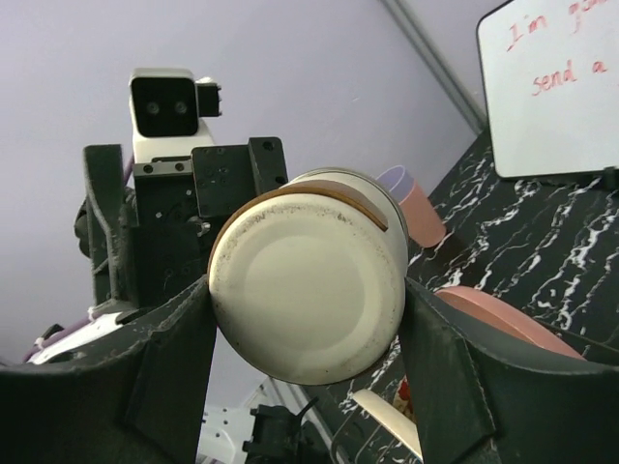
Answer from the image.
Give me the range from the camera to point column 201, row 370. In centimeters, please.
That's 12.1 centimeters.
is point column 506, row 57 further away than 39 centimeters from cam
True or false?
True.
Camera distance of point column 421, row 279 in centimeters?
It's about 70.2 centimeters away.
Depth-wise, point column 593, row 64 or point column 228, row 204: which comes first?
Point column 228, row 204, by the look of it.
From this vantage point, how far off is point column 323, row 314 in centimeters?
The camera is 11.9 centimeters from point column 323, row 314.
